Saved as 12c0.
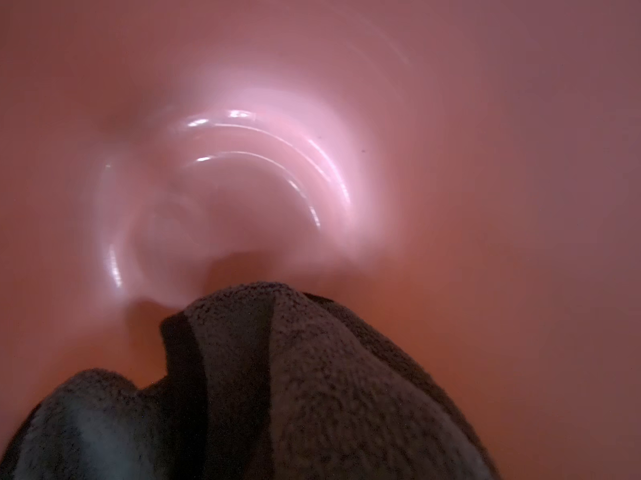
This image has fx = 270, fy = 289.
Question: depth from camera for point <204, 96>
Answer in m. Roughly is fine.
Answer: 0.09

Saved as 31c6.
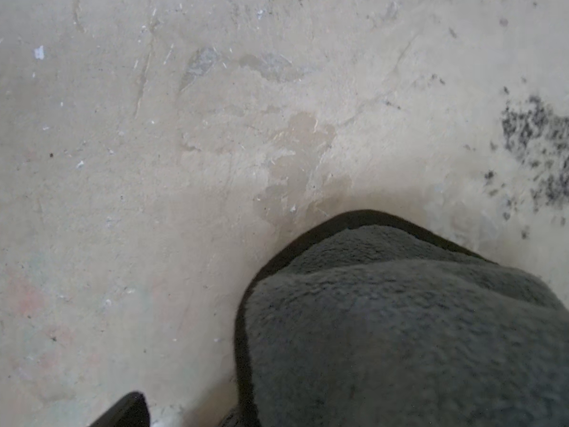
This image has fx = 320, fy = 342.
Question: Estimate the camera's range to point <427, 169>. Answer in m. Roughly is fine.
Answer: 0.16

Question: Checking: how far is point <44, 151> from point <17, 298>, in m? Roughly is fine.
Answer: 0.07

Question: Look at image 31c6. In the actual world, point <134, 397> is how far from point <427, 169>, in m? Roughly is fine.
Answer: 0.15

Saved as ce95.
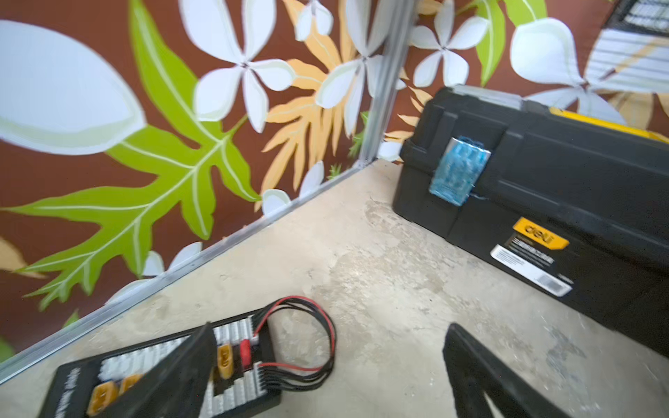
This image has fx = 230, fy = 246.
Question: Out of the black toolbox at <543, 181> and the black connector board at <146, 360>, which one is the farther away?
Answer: black toolbox

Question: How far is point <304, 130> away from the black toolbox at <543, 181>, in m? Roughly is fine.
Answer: 0.32

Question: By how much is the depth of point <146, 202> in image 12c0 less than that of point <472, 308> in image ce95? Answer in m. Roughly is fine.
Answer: 0.16

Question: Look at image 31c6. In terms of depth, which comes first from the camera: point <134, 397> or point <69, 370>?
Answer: point <134, 397>

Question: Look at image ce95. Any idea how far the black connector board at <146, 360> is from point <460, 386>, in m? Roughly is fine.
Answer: 0.20

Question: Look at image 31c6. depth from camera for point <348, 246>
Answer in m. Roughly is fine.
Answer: 0.14

